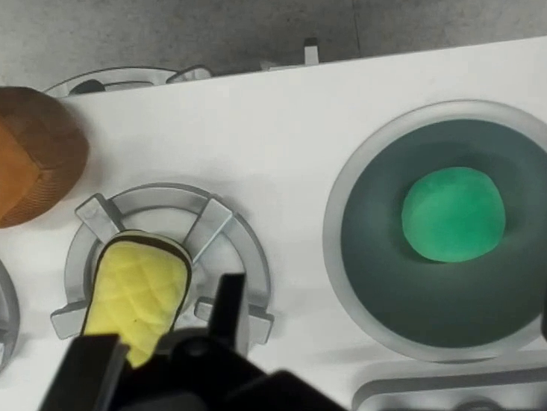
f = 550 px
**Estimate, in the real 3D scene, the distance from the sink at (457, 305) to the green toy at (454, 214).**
6.1 cm.

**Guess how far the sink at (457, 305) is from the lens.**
36.0 cm.

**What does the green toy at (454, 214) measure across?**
6.5 cm.

